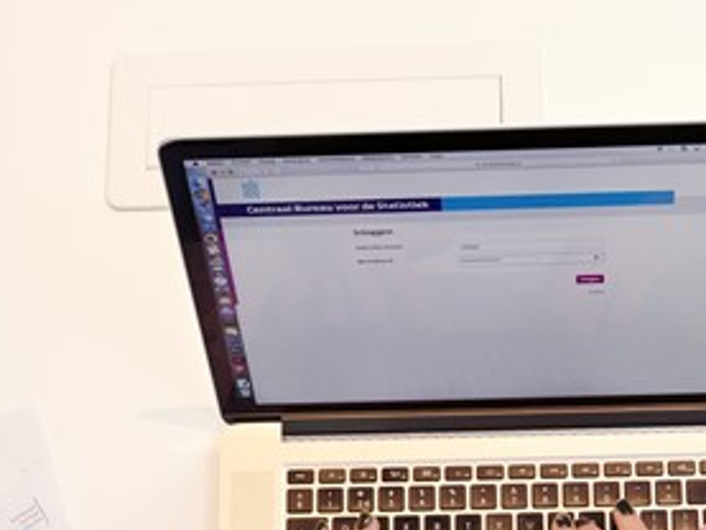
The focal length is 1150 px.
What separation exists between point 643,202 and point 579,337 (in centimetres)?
12

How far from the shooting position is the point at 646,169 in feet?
2.17

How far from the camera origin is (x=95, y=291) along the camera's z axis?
3.07ft

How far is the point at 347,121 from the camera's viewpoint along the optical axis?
951 mm

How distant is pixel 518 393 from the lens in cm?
80

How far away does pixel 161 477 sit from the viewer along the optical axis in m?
0.87

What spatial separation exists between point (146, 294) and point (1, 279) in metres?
0.12

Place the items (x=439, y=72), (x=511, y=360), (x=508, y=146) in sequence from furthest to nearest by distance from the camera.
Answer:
(x=439, y=72) → (x=511, y=360) → (x=508, y=146)

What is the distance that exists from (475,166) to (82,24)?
0.48 metres

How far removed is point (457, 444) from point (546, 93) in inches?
11.9

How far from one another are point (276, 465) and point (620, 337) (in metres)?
0.26

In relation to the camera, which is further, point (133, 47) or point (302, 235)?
point (133, 47)

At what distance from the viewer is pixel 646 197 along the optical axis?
68cm

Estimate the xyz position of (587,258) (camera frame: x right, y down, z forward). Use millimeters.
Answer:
(149, -4, 719)

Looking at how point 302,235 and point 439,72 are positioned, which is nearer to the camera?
point 302,235

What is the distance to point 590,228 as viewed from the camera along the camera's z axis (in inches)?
27.6

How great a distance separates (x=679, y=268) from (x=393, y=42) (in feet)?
1.17

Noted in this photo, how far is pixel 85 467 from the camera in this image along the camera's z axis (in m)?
0.88

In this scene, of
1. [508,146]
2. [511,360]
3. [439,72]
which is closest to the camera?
[508,146]

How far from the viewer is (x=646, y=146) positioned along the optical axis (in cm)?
65

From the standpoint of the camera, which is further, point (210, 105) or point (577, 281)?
point (210, 105)

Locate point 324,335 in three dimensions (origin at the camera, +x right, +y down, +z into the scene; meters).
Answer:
(-0.02, 0.05, 0.78)

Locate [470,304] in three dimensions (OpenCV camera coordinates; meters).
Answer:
(0.08, 0.03, 0.76)
